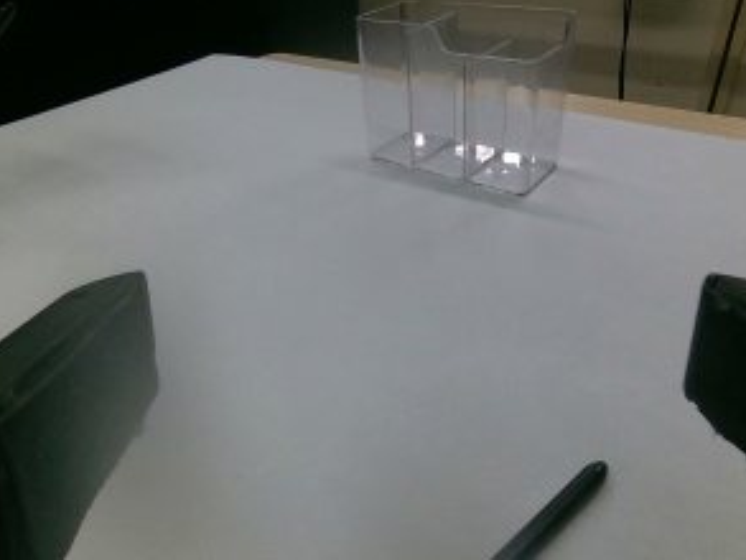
Determine the physical width of the organizer at 464,62. (Unit: inches) A rough figure will do. Number only.
5
which one closer to camera, the pen at 546,523 or the organizer at 464,62?
pen
